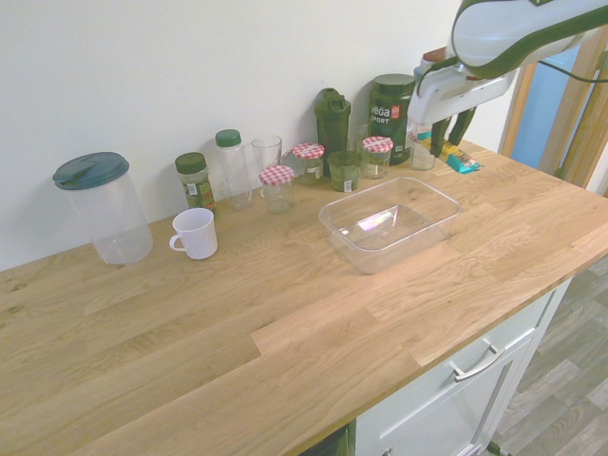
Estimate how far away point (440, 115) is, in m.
0.593
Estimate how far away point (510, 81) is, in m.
0.619
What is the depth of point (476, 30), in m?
0.397
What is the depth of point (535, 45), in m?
0.368
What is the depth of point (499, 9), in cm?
37.5
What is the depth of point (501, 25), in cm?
37.8
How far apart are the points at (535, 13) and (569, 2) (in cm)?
2.9
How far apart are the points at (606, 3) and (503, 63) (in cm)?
9.7
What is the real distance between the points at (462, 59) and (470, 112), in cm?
23.4
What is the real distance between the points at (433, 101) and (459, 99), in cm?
5.8
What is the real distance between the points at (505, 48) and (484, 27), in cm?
3.2
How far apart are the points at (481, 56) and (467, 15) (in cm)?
4.5
